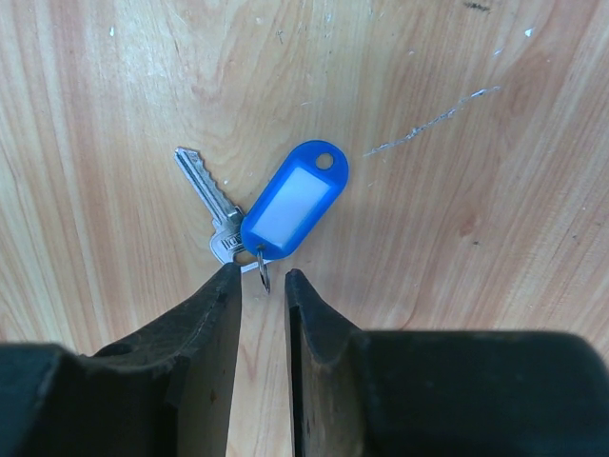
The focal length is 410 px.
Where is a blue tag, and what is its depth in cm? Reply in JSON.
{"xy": [303, 190], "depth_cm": 13.5}
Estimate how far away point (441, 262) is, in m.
0.156
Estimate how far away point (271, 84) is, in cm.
12.5
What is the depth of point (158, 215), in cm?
15.0
